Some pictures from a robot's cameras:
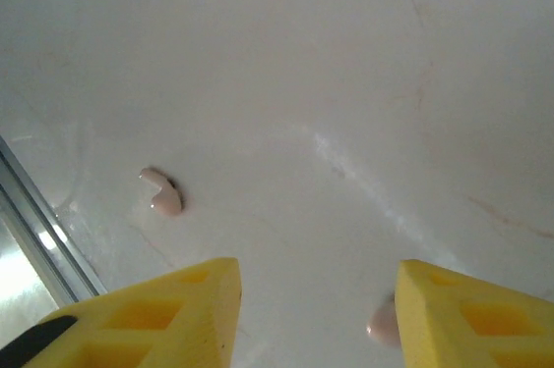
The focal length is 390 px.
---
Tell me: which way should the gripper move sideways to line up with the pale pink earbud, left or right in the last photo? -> left
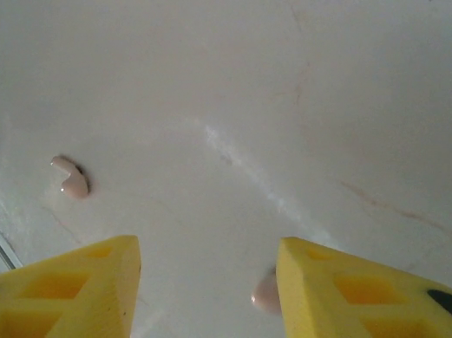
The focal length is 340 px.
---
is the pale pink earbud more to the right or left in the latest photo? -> left
